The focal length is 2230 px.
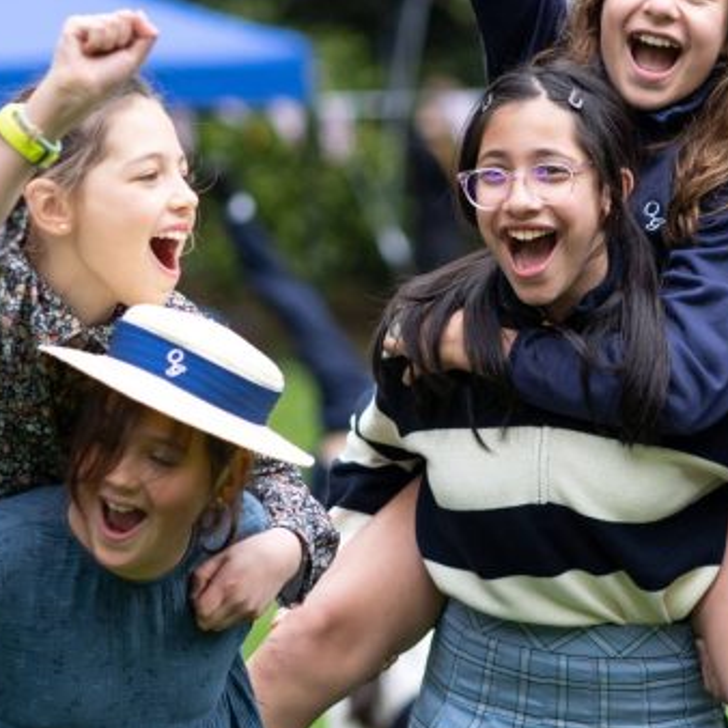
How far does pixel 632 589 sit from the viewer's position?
3.18m

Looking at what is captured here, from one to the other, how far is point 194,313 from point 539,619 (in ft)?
2.22

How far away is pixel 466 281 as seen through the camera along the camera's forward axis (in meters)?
3.27

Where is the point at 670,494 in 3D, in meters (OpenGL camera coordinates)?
(0.43, -0.18, -3.15)

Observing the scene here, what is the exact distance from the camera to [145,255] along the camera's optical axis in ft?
9.86

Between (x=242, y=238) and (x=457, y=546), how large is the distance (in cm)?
403

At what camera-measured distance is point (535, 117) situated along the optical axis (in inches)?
124

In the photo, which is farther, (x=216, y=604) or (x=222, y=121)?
(x=222, y=121)

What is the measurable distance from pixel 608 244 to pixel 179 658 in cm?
84

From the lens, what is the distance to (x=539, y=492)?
3.14 m

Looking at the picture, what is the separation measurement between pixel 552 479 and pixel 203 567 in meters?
0.51

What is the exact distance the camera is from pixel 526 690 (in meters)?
3.26

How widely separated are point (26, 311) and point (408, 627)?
0.87 metres

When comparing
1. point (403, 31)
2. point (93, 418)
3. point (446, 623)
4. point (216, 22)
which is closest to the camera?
point (93, 418)

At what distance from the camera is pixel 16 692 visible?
114 inches

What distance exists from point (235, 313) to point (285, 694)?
56.2 ft

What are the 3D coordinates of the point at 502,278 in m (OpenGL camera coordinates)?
(0.20, 0.12, -3.26)

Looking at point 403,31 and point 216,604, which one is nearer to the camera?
point 216,604

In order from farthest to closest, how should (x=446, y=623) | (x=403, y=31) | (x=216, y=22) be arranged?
(x=403, y=31) > (x=216, y=22) > (x=446, y=623)

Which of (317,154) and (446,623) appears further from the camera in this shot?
(317,154)

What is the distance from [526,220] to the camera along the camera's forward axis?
10.2ft

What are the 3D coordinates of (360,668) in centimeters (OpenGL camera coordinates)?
(0, -46, -342)

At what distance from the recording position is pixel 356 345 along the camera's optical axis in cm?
1976
